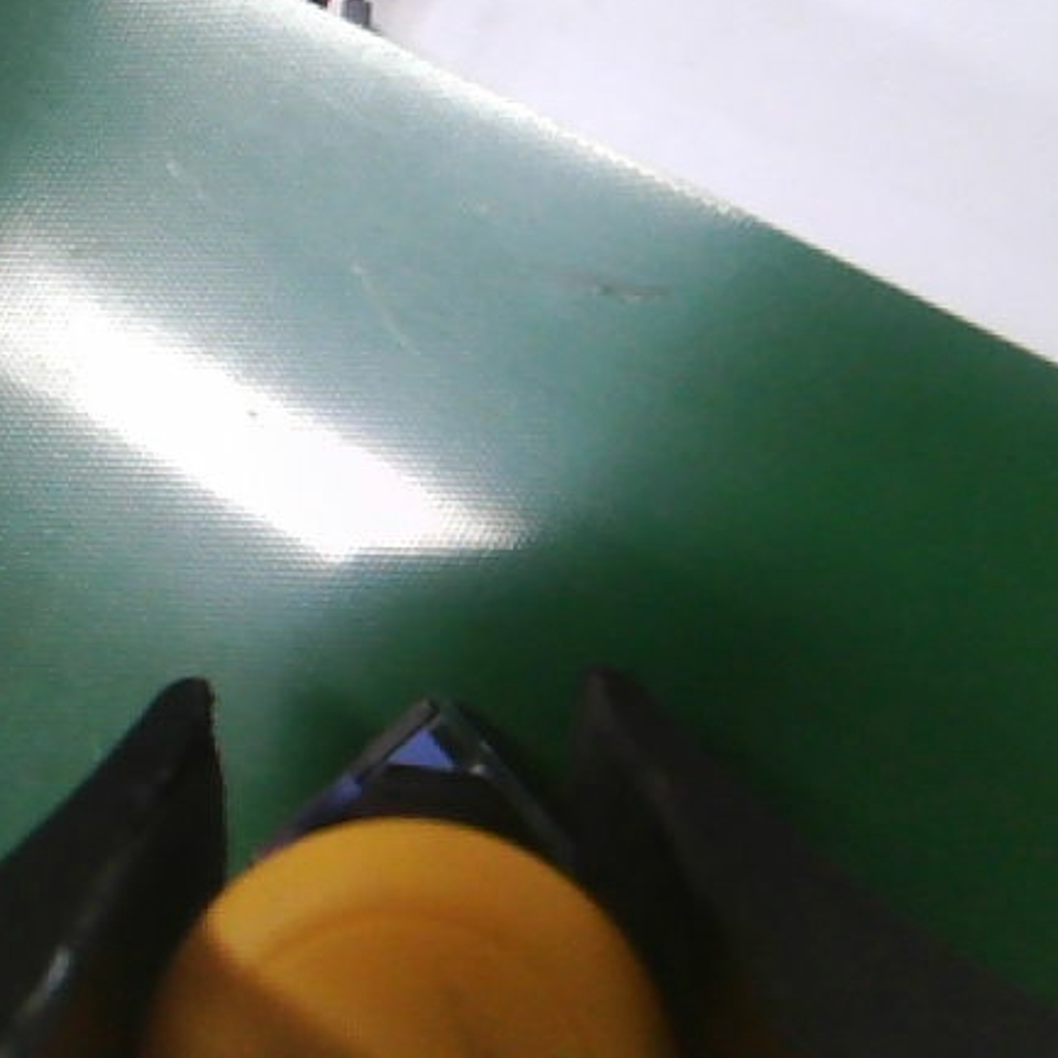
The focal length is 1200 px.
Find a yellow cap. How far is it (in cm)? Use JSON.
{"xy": [392, 937], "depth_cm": 8.1}
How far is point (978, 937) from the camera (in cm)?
14.9
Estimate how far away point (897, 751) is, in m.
0.152
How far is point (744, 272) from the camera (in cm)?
16.1
